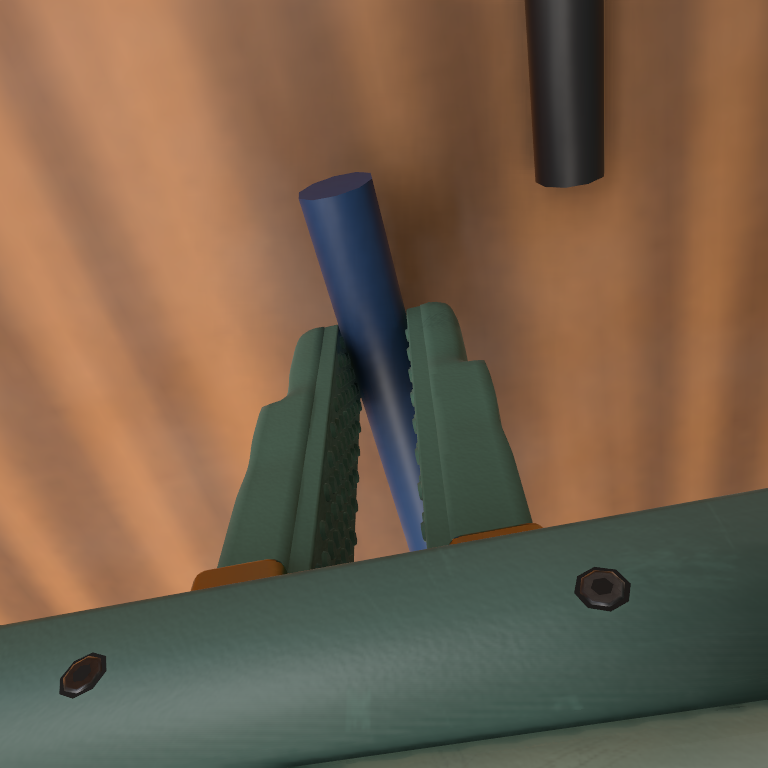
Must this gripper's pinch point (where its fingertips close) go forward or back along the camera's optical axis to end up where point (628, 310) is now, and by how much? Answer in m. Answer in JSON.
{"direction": "forward", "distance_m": 0.026}

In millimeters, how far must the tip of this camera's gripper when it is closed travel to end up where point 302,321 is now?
37

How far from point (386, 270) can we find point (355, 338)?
0.054 feet

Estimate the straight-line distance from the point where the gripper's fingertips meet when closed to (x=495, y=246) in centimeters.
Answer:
4.4

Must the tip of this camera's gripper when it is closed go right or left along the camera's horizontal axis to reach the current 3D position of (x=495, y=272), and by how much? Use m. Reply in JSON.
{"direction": "right", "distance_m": 0.030}

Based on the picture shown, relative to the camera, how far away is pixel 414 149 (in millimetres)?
156

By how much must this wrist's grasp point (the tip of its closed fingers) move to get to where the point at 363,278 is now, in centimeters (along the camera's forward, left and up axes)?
(-1.9, 0.4, 1.4)

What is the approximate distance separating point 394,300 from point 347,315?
0.011m

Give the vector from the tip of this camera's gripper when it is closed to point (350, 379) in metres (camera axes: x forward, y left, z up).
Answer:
(-0.008, 0.007, -0.007)

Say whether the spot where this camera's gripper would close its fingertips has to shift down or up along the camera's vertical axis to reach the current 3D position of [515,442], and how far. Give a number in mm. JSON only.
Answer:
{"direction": "down", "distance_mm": 26}

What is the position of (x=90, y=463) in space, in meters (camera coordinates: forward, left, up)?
(0.206, 0.094, -0.025)

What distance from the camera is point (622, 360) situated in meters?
0.187

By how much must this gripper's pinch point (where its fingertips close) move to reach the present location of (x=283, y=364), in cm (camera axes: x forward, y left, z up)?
(3.5, 2.9, -0.2)

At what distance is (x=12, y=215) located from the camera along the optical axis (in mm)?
164

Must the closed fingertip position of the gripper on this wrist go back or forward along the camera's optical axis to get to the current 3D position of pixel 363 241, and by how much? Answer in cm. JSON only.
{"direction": "back", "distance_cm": 2.2}

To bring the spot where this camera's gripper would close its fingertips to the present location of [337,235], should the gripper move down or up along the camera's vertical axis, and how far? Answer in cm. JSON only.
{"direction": "up", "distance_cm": 2.2}

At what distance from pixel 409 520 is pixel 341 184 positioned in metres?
0.088

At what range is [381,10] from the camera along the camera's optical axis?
0.140 meters

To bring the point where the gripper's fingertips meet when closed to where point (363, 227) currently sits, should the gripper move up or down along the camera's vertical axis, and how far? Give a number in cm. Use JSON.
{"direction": "up", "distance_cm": 2.4}

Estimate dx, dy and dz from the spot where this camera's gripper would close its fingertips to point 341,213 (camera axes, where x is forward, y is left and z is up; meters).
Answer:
(-0.027, 0.008, 0.026)
